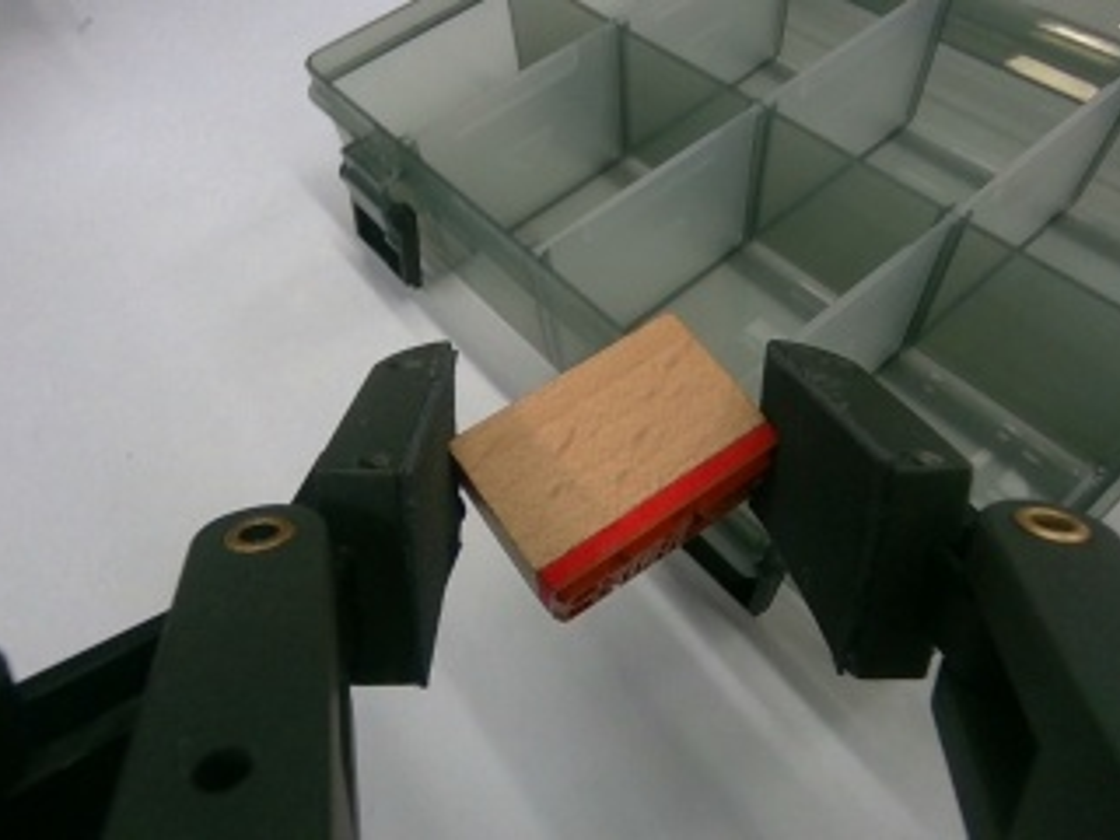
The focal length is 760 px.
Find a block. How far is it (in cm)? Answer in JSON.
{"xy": [614, 463], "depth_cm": 8.6}
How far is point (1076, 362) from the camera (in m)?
0.139
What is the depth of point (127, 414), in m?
0.193
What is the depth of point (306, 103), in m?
0.254
